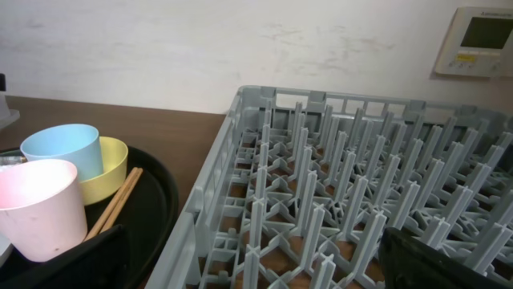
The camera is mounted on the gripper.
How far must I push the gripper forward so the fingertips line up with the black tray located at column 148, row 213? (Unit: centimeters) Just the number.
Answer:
19.2
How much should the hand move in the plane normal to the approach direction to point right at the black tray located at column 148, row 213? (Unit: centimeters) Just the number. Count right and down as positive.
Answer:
-13.7, 14.9
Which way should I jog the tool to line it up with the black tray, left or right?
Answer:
left
